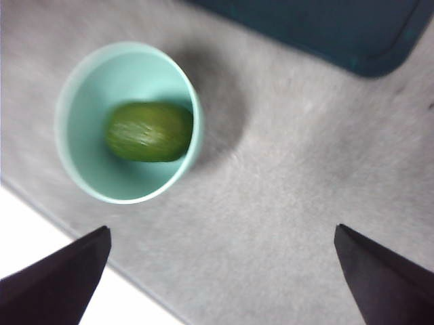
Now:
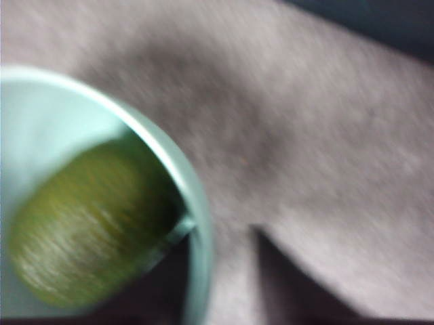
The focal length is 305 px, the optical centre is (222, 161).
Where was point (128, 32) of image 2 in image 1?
[175, 41]
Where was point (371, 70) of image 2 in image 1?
[289, 60]
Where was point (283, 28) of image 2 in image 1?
[249, 40]
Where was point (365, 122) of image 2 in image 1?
[286, 85]
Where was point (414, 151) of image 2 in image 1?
[309, 99]
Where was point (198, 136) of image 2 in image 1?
[204, 92]
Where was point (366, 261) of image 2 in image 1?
[286, 160]
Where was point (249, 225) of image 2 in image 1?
[227, 141]
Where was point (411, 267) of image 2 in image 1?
[310, 162]
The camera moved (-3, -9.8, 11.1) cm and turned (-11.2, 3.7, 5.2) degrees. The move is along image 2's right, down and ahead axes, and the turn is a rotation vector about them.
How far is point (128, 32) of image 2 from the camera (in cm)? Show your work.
In image 1: (175, 41)
Lens distortion: small
With the camera's turn undone = (175, 41) rotated by (11.2, -3.7, -5.2) degrees = (134, -30)
Parallax in y = -30 − 32 = -62 px
Pixels from centre = -30 − 161 = -191 px
Depth = (focal length × move down − pixels from centre × move ahead) ÷ parallax = (305 × (-9.8) − (-191) × 11.1) ÷ (-62) = (-2989 − (-2120.1)) ÷ (-62) = -868.9 ÷ (-62) = 14.0 cm
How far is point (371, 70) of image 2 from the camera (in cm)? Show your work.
In image 1: (289, 60)
Lens distortion: small
With the camera's turn undone = (289, 60) rotated by (11.2, -3.7, -5.2) degrees = (261, -15)
Parallax in x = 261 − 371 = -110 px
Pixels from centre = 261 − 222 = 39 px
Depth = (focal length × move right − pixels from centre × move ahead) ÷ parallax = (305 × (-3) − 39 × 11.1) ÷ (-110) = (-915 − 432.9) ÷ (-110) = -1347.9 ÷ (-110) = 12.3 cm
